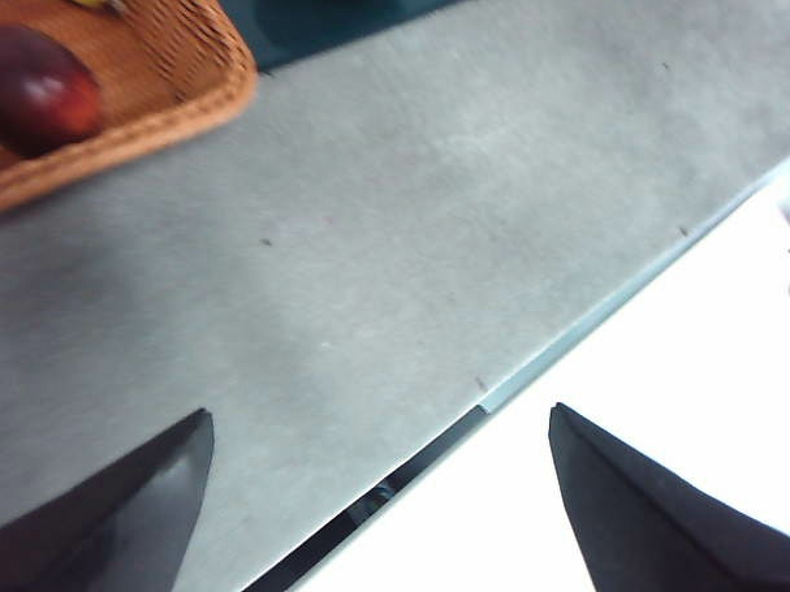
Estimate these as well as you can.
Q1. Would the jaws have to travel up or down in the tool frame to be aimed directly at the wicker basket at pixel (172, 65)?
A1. up

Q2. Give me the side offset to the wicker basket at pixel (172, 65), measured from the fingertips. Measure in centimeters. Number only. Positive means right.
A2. -12.5

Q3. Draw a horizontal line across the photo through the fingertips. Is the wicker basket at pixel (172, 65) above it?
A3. yes

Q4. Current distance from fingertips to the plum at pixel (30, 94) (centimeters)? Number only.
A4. 25.7

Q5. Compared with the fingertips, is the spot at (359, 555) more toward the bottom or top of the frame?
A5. bottom

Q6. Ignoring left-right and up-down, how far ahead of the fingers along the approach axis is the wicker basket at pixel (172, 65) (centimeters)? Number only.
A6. 26.7

